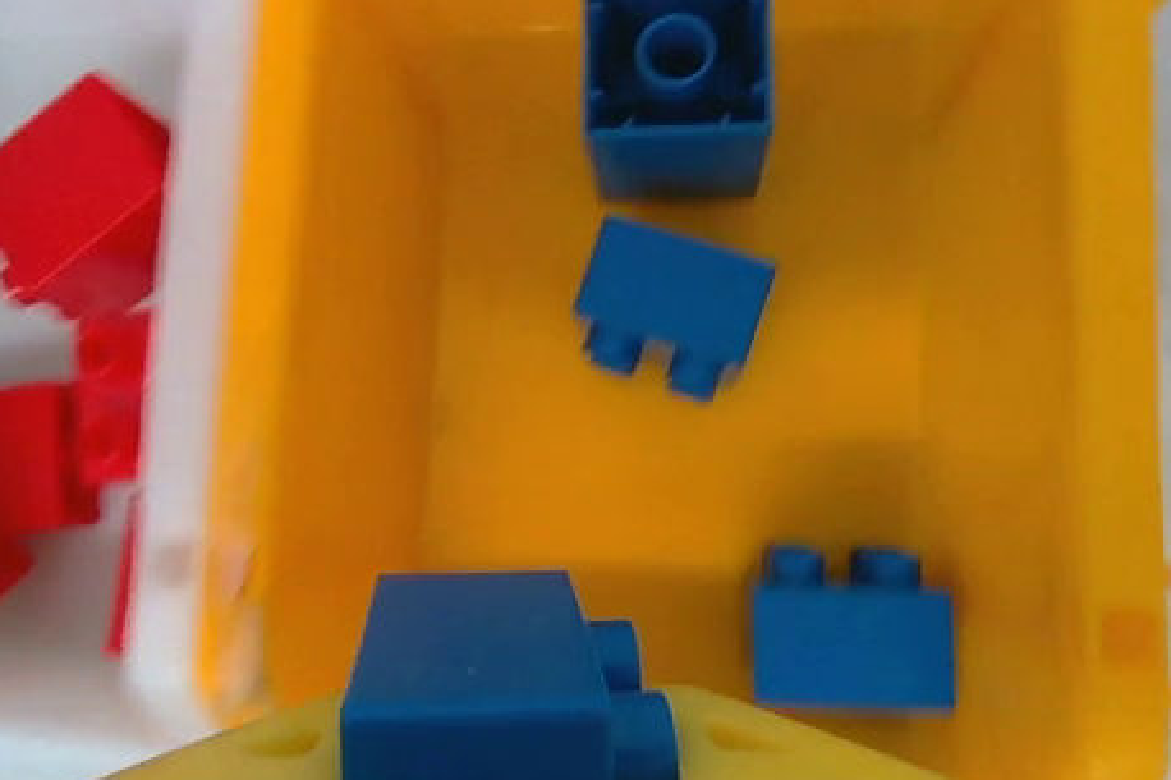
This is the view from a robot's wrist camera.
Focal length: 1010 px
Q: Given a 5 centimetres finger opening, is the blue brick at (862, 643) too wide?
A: no
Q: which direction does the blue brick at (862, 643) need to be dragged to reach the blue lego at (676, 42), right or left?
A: left
